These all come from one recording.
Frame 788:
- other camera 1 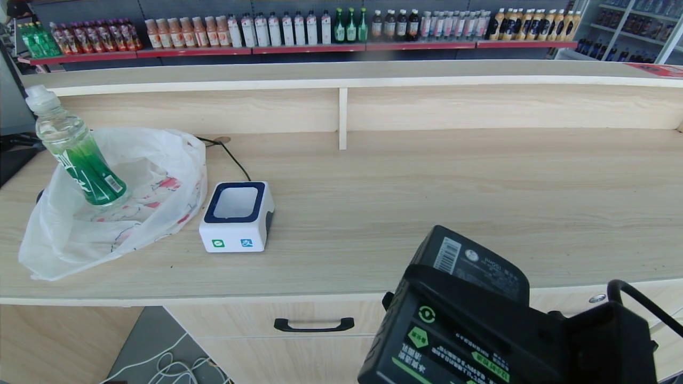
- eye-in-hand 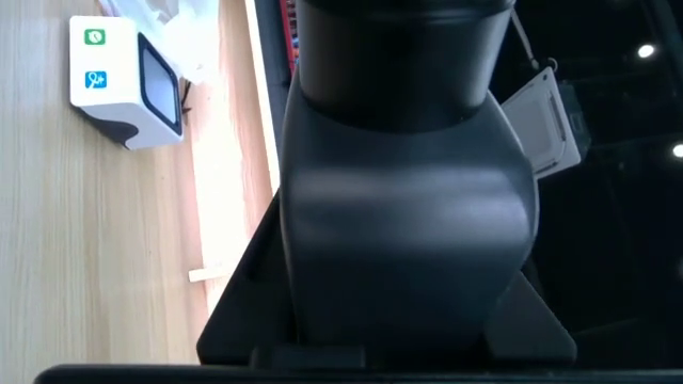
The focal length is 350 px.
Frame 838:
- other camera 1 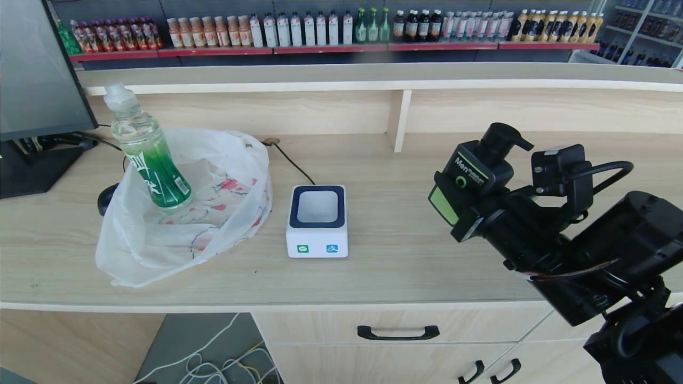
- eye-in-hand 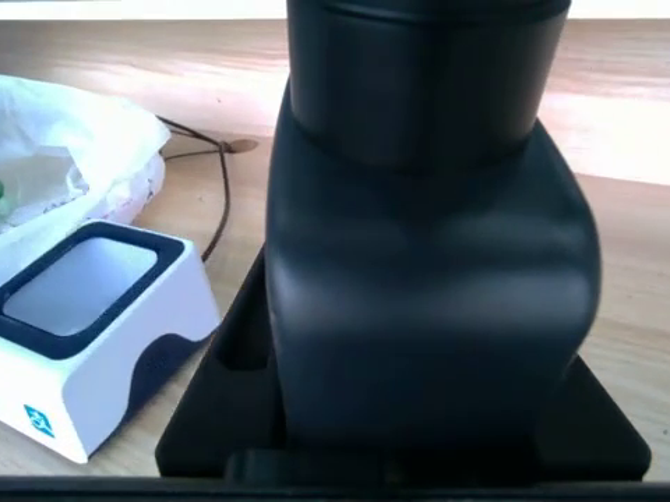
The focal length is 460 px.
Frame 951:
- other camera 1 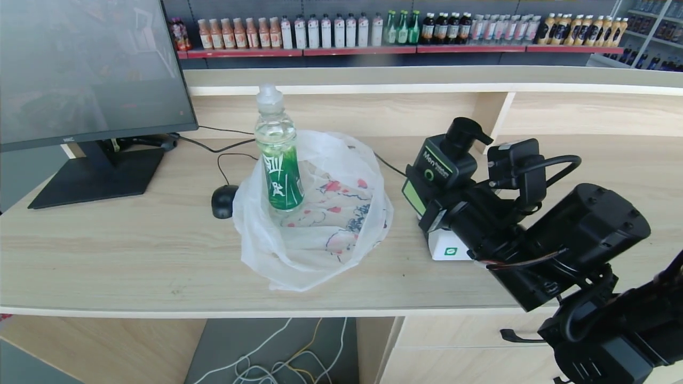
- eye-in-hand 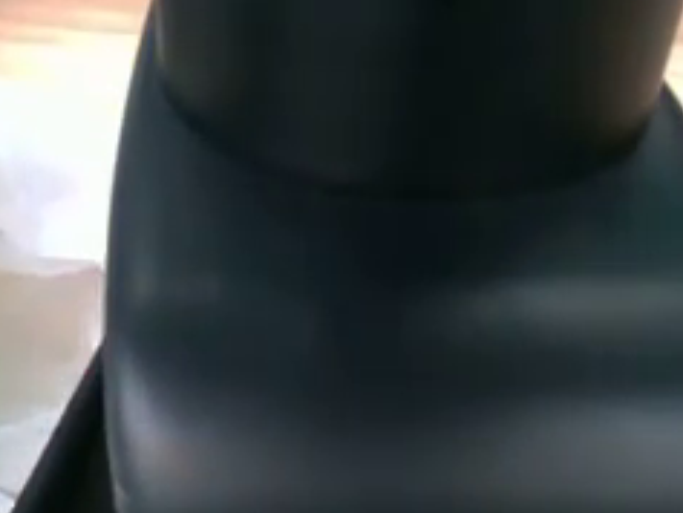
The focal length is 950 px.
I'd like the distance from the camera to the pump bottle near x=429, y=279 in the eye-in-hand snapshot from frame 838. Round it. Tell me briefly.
Depth: 0.05 m.
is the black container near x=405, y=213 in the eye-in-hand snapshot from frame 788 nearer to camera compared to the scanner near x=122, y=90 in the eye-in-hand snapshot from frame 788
Yes.
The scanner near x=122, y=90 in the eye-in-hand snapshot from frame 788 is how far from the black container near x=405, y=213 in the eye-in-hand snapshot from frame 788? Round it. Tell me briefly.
It comes to 0.36 m.
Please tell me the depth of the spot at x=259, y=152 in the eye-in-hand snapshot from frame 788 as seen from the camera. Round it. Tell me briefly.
Approximately 0.77 m.
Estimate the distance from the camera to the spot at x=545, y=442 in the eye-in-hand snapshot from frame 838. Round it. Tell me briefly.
Its depth is about 0.07 m.
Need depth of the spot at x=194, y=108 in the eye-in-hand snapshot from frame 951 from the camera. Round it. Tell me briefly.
0.06 m from the camera.
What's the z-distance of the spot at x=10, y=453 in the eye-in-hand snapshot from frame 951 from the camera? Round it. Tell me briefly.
0.34 m or so.
